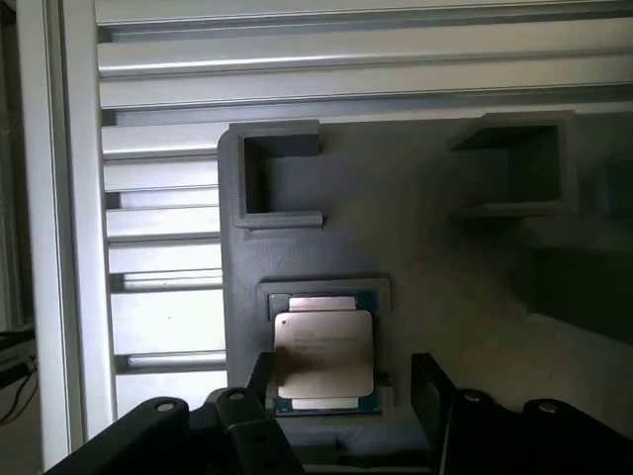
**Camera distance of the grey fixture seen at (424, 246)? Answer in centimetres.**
17.7

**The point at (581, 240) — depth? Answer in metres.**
0.176

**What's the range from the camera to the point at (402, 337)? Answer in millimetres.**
178

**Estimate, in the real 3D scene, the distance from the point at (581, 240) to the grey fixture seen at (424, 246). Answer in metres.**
0.072

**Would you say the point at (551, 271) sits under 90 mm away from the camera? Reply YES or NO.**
NO

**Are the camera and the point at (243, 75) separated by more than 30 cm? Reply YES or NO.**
NO

